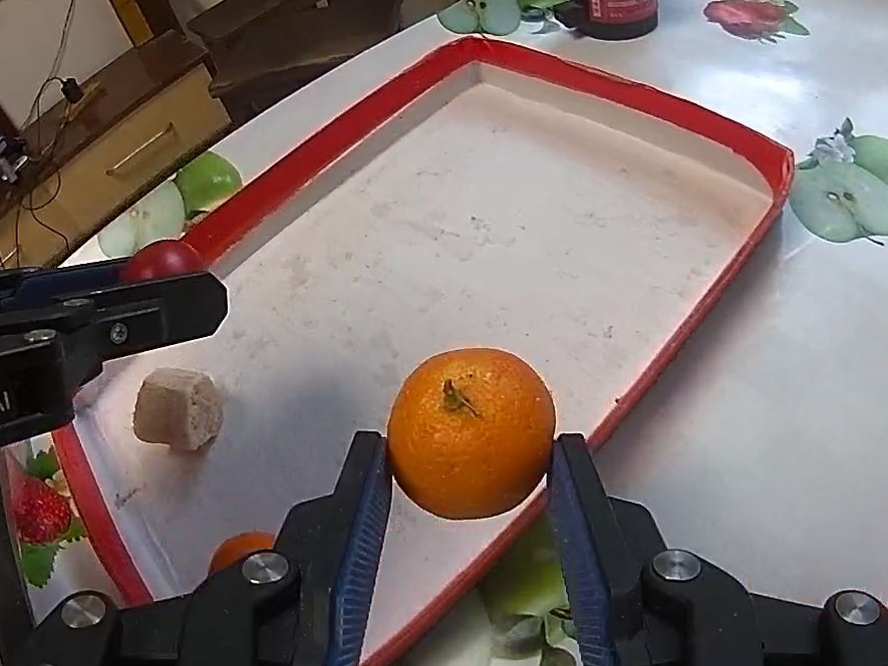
Operator: To move the red tomato at (161,259) closer to the middle of the picture, which way would it have to go, left or right?
a: right
b: left
Robot: a: right
Operator: Is a leftward move in the image the correct choice for getting from the orange at (474,413) to the red tomato at (161,259)?
a: yes
b: no
Robot: a: yes
Operator: If the photo were flipped upside down, which of the orange at (474,413) or the red tomato at (161,259) would end up nearer the bottom edge?
a: the red tomato
b: the orange
Robot: a: the red tomato
